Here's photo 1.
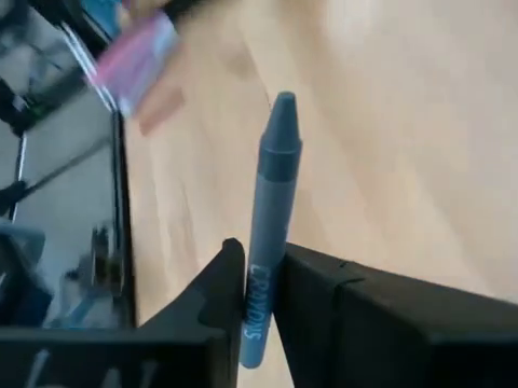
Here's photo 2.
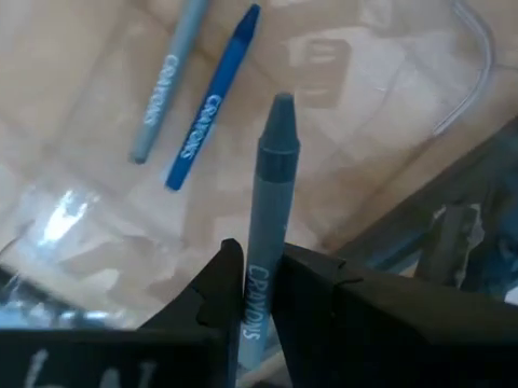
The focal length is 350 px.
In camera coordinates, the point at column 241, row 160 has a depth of 16.8cm.
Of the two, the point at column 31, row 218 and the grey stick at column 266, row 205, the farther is the point at column 31, row 218.
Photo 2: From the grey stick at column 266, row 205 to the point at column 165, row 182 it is 10.6cm.
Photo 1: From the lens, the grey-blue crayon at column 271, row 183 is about 7.4cm away.
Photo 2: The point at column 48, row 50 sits 13.9cm from the camera.
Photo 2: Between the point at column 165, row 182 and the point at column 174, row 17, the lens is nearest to the point at column 174, row 17.
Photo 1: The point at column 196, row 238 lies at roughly 40.2cm from the camera.
